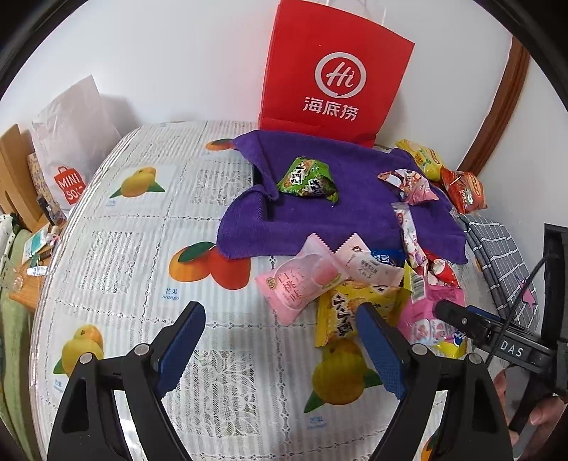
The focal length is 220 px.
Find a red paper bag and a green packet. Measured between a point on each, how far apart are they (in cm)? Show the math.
Red paper bag: at (336, 67), depth ≈ 24.4 cm
Green packet: at (308, 176), depth ≈ 25.7 cm
Difference across the image ≈ 19.7 cm
Depth difference = 25.7 − 24.4 = 1.3 cm
Total distance = √(difference across the image² + depth difference²) = √(19.7² + 1.3²) = 19.7 cm
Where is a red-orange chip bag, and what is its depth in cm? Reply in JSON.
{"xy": [458, 181], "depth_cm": 36.6}
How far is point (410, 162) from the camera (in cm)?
37.1
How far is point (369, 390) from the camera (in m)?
0.157
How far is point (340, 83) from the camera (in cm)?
26.8
